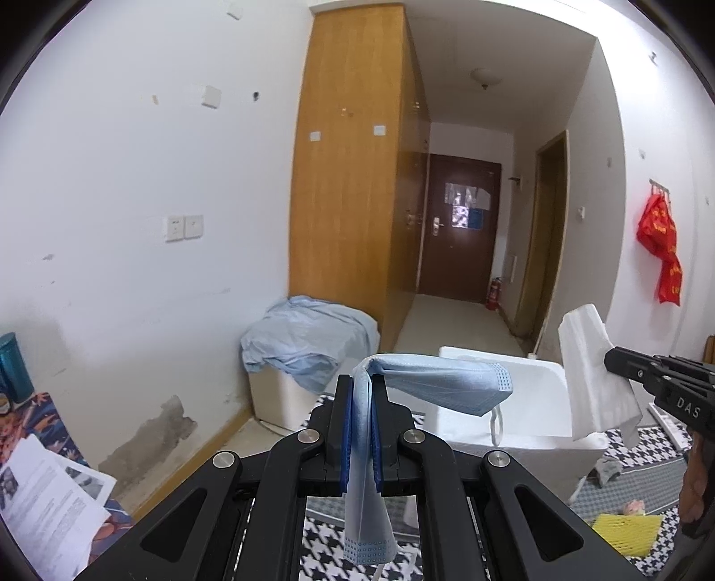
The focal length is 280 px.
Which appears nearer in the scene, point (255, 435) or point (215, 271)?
point (215, 271)

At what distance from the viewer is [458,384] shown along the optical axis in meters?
0.12

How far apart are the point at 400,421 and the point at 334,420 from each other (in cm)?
2.3

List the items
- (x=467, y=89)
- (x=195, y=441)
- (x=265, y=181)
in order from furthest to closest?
(x=467, y=89) > (x=265, y=181) > (x=195, y=441)

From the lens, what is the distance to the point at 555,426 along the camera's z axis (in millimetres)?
247

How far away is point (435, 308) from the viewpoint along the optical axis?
11.177 feet

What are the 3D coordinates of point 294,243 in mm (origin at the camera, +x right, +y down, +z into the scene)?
(-380, -391, 1539)

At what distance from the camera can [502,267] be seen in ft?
11.49

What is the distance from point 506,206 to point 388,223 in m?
2.85

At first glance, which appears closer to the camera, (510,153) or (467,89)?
(467,89)

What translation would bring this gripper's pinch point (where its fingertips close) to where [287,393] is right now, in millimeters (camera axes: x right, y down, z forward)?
(-329, 345, 1060)

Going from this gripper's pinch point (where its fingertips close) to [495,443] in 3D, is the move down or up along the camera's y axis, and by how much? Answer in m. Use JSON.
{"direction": "down", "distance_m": 0.069}

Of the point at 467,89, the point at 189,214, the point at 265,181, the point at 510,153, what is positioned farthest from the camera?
the point at 510,153

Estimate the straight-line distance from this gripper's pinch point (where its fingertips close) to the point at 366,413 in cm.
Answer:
3.2

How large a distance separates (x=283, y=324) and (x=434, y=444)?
133.5cm

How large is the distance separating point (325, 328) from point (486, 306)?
295.0 centimetres

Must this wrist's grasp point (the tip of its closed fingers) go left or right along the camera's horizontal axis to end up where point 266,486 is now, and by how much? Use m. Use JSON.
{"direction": "left", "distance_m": 0.024}

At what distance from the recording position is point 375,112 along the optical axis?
1.18m

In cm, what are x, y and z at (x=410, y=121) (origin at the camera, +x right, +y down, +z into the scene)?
(34.3, -127.8, 151.8)

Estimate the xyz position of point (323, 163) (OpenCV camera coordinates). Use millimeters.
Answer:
(-198, -806, 1341)

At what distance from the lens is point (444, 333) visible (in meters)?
2.67

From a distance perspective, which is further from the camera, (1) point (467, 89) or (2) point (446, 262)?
(2) point (446, 262)

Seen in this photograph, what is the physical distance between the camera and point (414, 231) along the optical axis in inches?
101.09

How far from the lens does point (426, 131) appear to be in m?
2.72

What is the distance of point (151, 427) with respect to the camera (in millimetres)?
726

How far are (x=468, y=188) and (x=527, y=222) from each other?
3.731 ft

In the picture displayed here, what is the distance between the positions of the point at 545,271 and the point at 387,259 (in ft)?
6.58
